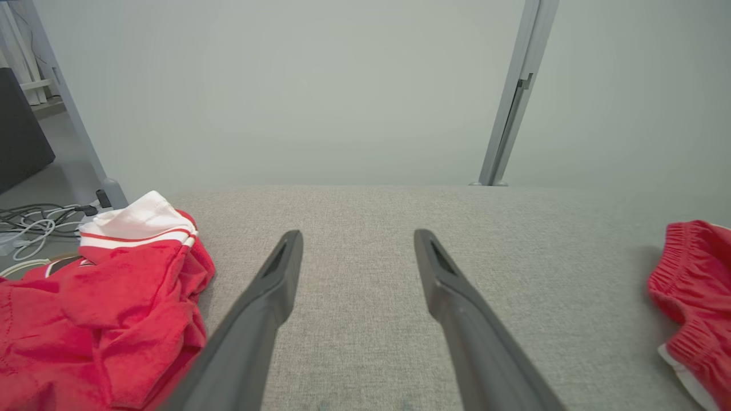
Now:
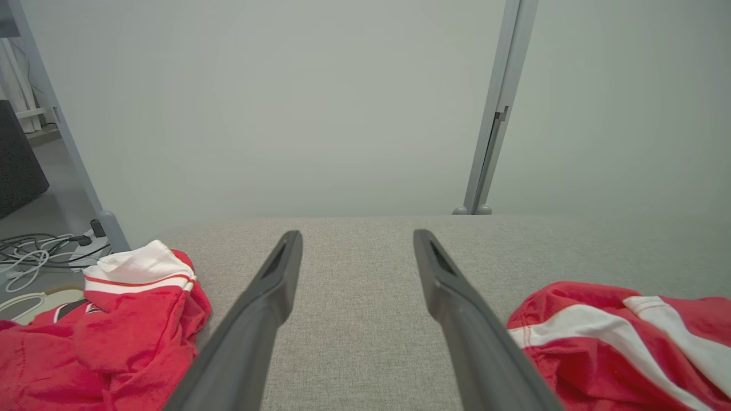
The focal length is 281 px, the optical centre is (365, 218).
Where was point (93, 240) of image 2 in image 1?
[99, 210]
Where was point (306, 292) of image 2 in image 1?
[317, 255]
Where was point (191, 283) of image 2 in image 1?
[191, 238]
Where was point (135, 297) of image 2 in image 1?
[129, 250]
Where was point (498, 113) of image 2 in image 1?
[521, 80]
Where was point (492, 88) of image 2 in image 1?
[516, 52]
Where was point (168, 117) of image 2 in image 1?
[170, 78]
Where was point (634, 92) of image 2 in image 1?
[667, 61]
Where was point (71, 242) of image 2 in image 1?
[77, 212]
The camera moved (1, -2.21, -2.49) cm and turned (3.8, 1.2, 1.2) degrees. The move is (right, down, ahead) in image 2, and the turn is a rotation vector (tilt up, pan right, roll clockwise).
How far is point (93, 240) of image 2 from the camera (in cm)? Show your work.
Same point in image 1: (99, 210)
Lens distortion: too large to triangulate
Depth: about 97.0 cm
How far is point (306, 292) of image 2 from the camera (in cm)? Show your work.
Same point in image 1: (317, 255)
Lens distortion: small
Corrected for the turn = (317, 255) rotated by (-3.8, -1.2, -1.2) degrees = (311, 275)
Disparity in y = 275 - 292 = -17 px
Pixels from centre = 275 - 218 = 57 px
Depth = (focal length * move down - pixels from centre * move ahead) / disparity = (281 * (-2.21) - 57 * (-2.49)) / (-17) = (-621.01 - (-141.93)) / (-17) = -479.08 / (-17) = 28.2 cm
